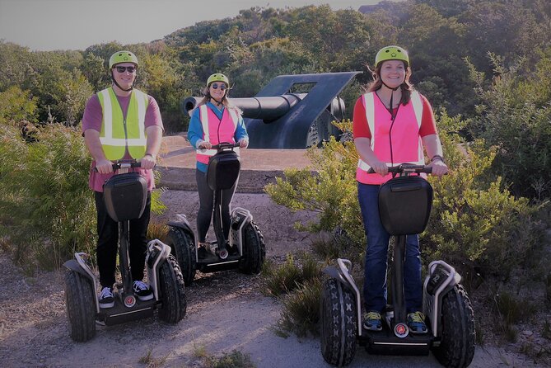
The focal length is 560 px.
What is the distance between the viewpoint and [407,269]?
336 centimetres

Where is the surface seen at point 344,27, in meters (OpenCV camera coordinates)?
(2.88, -6.51, 23.23)

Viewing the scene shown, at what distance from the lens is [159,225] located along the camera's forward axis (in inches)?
233

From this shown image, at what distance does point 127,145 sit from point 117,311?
1148 mm

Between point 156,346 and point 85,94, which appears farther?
point 85,94

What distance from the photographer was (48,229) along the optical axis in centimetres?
537

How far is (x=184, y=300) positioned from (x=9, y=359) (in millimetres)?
1180

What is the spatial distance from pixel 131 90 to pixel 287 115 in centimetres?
648

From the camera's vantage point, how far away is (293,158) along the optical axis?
25.9ft

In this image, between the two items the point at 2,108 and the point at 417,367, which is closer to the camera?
the point at 417,367

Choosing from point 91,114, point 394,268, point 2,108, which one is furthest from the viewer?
point 2,108

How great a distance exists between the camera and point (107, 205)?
3.60m

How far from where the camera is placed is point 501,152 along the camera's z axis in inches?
224

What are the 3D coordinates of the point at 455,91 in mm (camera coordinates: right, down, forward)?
(5003, -2582, 15531)

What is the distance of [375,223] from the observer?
3.30m

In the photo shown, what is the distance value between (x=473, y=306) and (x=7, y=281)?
13.5ft

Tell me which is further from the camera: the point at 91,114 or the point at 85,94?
the point at 85,94

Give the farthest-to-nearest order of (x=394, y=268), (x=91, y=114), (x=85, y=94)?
(x=85, y=94) > (x=91, y=114) > (x=394, y=268)

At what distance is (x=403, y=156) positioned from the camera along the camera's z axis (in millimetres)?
3305

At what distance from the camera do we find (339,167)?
15.9 ft

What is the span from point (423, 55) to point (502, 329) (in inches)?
579

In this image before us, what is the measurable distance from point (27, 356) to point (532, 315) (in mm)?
3445

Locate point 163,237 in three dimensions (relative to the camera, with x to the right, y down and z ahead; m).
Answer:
(-1.16, 0.55, 5.77)
